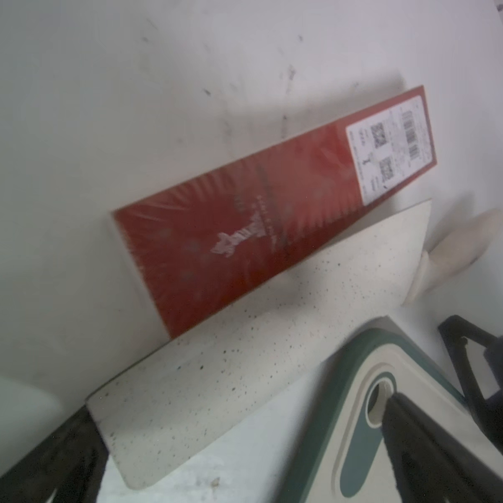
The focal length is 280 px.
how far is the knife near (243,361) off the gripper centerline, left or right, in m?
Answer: 0.003 meters to the left.
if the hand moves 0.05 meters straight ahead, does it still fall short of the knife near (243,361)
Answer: No.
